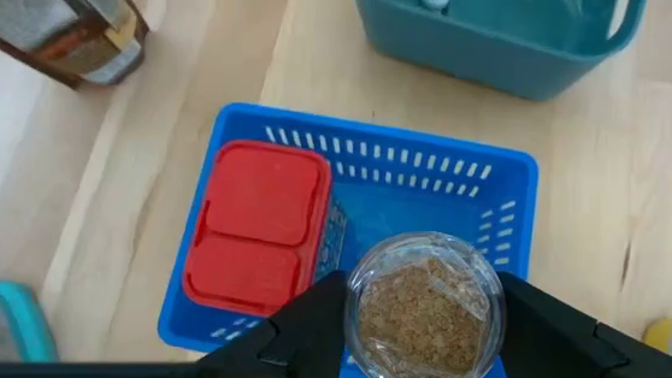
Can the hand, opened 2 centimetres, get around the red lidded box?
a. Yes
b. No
b.
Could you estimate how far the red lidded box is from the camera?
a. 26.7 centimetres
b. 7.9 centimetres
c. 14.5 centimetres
c.
